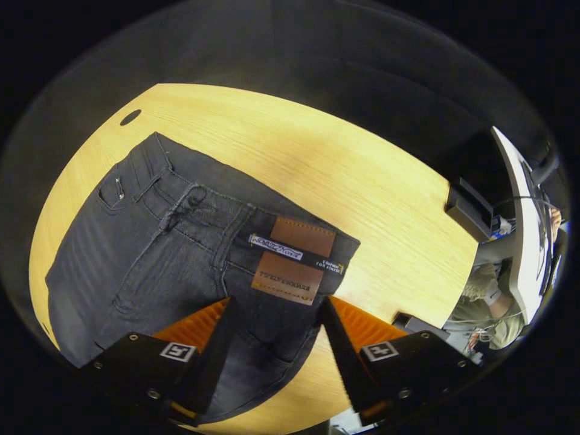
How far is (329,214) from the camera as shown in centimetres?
18.9

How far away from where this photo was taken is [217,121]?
0.229 metres

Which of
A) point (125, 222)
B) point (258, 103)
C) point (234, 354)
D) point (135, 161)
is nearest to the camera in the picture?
point (234, 354)

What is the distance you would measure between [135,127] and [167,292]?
0.326m

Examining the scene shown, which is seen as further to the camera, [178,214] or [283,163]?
[283,163]

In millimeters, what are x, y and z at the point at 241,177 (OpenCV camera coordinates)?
(-50, -48, 197)

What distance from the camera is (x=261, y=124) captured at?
229mm

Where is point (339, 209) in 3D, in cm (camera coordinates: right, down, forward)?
(5.0, -0.9, 19.2)

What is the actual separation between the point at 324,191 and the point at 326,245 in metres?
0.064

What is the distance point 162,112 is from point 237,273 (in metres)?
0.336

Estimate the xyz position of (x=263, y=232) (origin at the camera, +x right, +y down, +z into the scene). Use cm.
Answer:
(-2.4, 1.5, 17.2)

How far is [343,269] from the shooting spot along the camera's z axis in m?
0.167

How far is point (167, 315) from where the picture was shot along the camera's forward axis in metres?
0.135

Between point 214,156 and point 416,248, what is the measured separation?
0.261 meters

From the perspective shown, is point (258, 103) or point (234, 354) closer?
point (234, 354)

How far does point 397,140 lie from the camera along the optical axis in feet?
0.791

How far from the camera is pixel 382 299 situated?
16.2 centimetres

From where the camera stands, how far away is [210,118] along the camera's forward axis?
0.232 m

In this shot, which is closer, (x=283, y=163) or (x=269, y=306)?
(x=269, y=306)

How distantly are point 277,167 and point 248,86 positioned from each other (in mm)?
212

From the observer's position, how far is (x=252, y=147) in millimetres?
213

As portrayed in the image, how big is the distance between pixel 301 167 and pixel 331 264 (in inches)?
4.75

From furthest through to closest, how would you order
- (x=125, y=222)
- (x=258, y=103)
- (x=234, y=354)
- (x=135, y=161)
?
(x=258, y=103)
(x=135, y=161)
(x=125, y=222)
(x=234, y=354)
